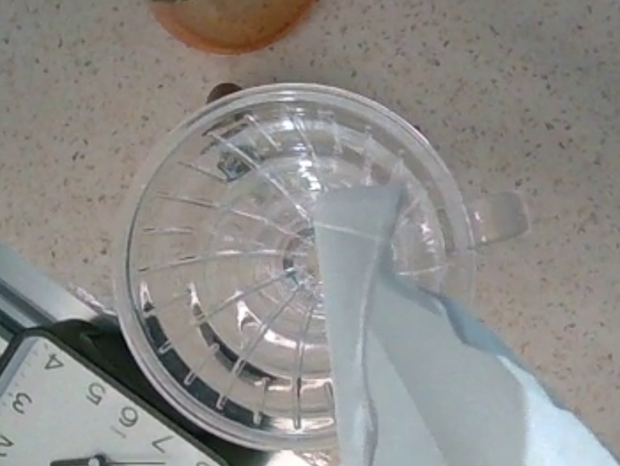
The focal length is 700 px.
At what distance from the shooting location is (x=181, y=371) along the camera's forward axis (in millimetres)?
222

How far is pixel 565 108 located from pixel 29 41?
1.015ft

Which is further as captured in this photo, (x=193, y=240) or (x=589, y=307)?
(x=589, y=307)

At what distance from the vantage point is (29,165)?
42.1cm

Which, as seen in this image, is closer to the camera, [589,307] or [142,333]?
[142,333]

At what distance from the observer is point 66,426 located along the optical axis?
37.9 cm

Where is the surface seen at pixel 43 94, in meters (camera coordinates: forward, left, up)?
(0.422, 0.155, 0.080)

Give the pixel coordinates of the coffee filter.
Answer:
(441,413)

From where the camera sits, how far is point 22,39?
0.425m

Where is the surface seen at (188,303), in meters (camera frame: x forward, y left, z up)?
(0.224, 0.038, -0.023)

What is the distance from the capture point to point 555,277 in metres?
0.364

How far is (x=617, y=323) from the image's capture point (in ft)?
1.170

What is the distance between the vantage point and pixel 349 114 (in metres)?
0.197

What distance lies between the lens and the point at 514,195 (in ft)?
1.212

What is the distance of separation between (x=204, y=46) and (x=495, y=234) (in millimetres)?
192

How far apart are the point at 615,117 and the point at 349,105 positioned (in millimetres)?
228

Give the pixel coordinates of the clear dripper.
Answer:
(229,291)

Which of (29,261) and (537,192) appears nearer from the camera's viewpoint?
(537,192)
